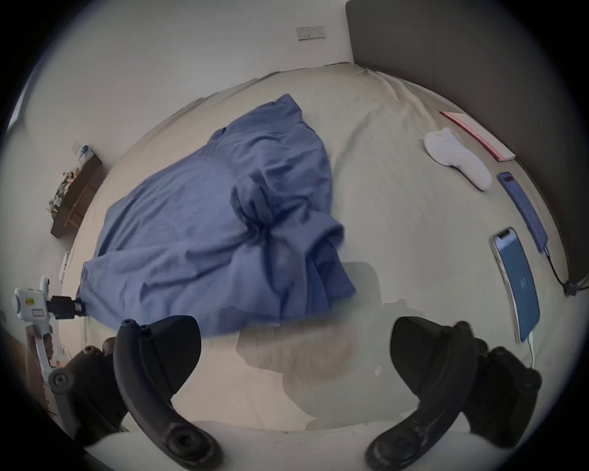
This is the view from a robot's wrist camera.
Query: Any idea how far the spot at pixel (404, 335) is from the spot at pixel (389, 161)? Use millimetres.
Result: 228 millimetres
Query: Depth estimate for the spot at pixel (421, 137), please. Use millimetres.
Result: 232 millimetres
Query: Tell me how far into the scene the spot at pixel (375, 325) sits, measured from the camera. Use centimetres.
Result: 12.3 centimetres
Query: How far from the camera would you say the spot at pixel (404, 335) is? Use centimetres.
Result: 6.7 centimetres
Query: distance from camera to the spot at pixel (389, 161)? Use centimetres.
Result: 21.2 centimetres
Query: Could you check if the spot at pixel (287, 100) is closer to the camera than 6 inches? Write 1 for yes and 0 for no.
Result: 0
